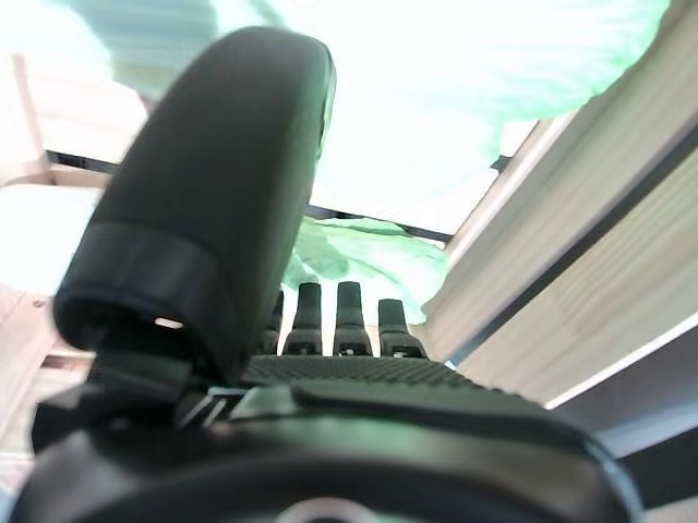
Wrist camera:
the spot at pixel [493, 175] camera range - 9.9 in
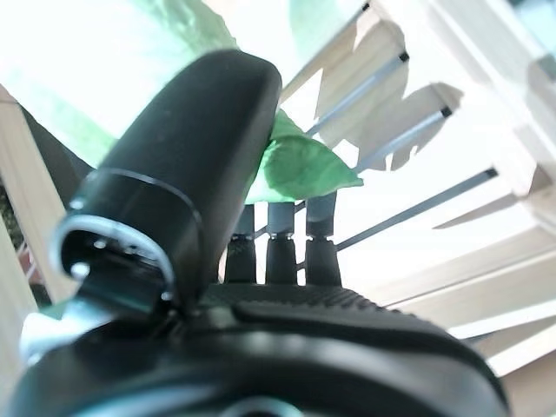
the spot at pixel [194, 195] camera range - 2.4 in
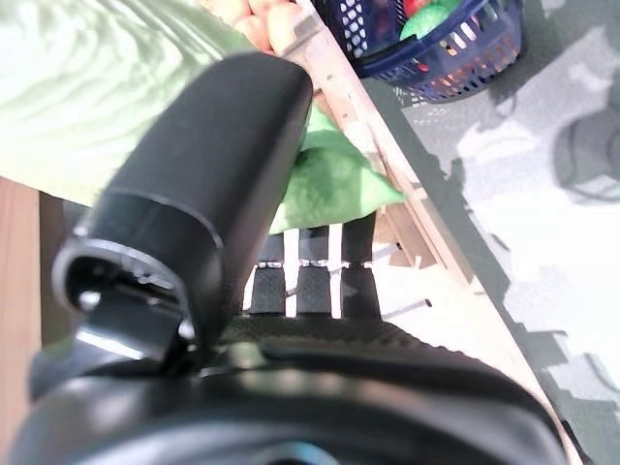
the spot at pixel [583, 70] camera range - 19.9 in
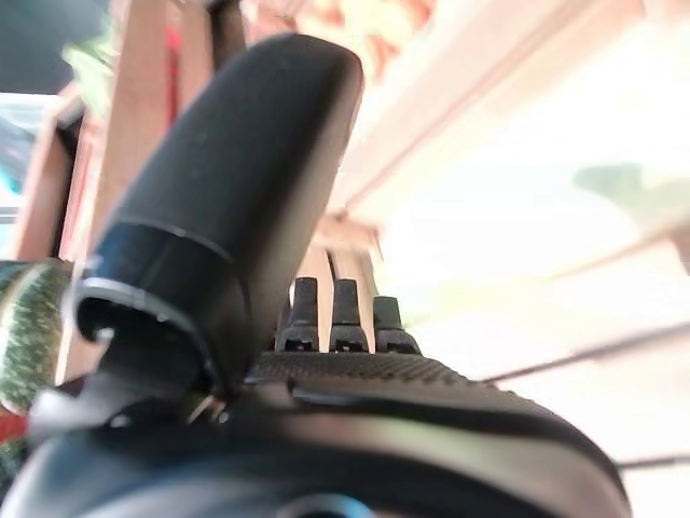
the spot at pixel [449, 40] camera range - 9.9 in
